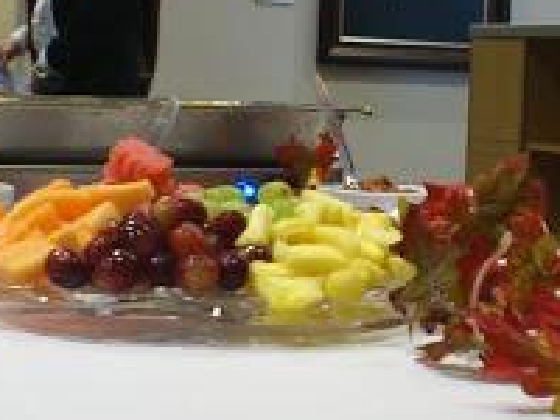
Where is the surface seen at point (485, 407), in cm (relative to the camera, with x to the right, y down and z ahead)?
(11, 11, 87)

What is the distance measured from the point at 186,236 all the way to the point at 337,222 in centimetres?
13

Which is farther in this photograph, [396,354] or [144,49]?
[144,49]

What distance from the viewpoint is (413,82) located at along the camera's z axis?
571cm

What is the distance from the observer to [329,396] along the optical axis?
2.94 feet

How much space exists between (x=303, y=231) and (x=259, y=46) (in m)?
4.39

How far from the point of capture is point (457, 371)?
0.98 m

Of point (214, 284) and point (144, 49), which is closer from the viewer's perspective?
point (214, 284)

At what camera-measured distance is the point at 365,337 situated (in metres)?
1.07

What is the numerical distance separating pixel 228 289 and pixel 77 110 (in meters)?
0.73

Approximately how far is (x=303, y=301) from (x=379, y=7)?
4.60 metres

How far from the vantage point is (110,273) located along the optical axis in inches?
42.5

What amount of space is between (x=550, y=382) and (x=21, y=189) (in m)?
0.99

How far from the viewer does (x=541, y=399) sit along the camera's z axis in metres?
0.89

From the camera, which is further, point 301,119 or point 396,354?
point 301,119

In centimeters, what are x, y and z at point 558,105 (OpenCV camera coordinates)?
(77, -29, 448)

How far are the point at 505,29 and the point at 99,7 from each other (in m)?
1.32

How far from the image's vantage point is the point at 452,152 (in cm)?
582

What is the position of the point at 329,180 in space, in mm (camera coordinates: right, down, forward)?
(54, -32, 1786)

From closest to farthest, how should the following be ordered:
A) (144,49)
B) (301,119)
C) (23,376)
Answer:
(23,376), (301,119), (144,49)

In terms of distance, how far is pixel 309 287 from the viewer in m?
1.06

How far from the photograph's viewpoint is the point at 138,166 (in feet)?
4.29

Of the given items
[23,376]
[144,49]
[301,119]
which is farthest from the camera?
[144,49]
